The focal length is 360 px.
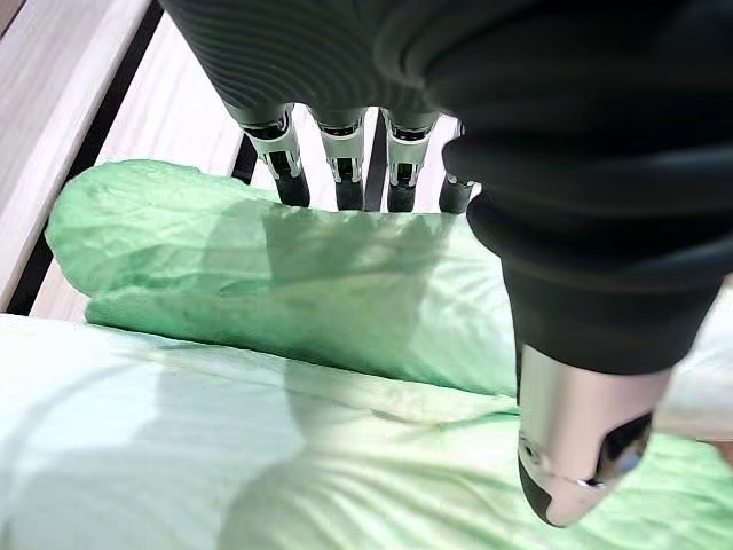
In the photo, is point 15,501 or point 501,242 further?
point 15,501

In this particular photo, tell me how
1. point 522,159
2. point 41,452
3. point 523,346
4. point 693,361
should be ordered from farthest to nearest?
1. point 693,361
2. point 41,452
3. point 523,346
4. point 522,159

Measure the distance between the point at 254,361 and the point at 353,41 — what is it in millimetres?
103

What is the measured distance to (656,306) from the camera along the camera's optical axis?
0.06 meters

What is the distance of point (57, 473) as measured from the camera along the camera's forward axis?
0.10 m

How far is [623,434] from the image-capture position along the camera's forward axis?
0.241 ft

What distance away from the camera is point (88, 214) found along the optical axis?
0.13 meters

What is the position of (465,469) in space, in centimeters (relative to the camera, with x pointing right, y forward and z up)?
(3.0, 11.8, -5.7)

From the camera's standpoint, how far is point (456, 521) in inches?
4.43

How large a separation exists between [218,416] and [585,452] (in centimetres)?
10.5

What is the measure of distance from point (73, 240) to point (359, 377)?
116 millimetres

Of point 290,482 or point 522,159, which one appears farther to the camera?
point 290,482

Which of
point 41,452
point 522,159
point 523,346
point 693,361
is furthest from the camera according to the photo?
point 693,361

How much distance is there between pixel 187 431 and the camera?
114 mm

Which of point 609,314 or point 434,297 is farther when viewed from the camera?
point 434,297

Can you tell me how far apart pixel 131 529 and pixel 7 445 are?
48 millimetres

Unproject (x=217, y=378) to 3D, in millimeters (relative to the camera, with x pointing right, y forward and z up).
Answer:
(-55, 126, -29)

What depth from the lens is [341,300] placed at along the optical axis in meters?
0.13

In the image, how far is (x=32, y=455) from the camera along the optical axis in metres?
0.10

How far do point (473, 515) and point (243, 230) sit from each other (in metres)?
0.13

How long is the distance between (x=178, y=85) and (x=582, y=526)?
305 mm

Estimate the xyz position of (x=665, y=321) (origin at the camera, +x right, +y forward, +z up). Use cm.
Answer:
(4.8, 5.9, -0.4)

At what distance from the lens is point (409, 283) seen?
0.419ft
